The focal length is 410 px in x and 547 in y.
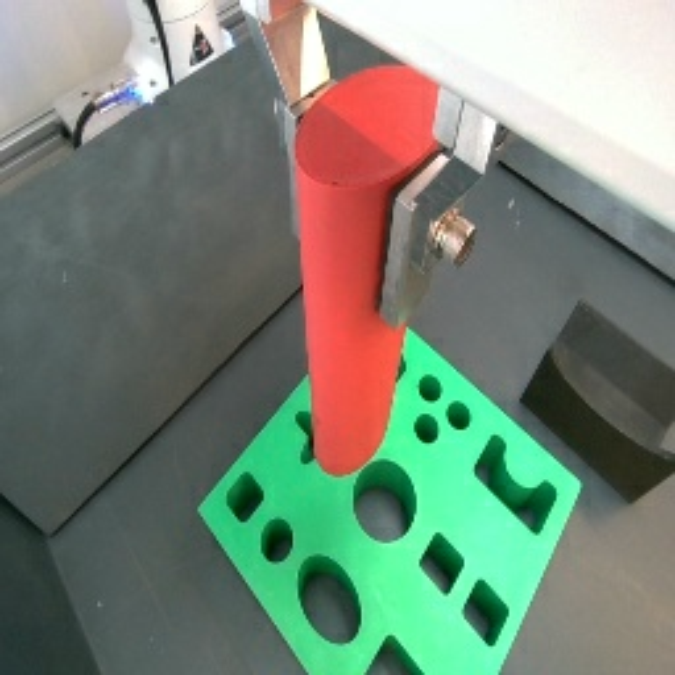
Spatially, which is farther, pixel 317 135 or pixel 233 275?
pixel 233 275

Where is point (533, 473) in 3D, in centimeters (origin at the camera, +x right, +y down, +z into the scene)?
(17.1, 8.3, 34.4)

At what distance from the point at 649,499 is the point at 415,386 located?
0.760 feet

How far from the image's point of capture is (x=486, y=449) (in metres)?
0.375

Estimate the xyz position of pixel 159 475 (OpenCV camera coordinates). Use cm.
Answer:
(-16.7, 10.0, 40.3)

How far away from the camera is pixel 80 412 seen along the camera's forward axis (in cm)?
38.0

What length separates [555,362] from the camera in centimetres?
36.9

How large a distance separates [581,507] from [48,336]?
1.626ft

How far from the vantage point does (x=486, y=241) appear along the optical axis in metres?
0.527

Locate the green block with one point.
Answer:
[257,497]

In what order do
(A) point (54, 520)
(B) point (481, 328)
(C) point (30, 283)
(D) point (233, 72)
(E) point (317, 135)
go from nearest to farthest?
(E) point (317, 135), (C) point (30, 283), (A) point (54, 520), (D) point (233, 72), (B) point (481, 328)

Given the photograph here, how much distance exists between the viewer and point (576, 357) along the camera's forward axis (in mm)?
431

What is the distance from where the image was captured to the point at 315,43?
13.8cm

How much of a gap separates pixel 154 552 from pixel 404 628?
0.227 meters

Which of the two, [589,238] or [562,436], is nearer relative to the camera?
[562,436]

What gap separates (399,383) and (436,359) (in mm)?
42

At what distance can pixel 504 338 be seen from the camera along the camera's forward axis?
46.2 centimetres

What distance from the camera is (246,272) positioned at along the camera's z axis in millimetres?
456
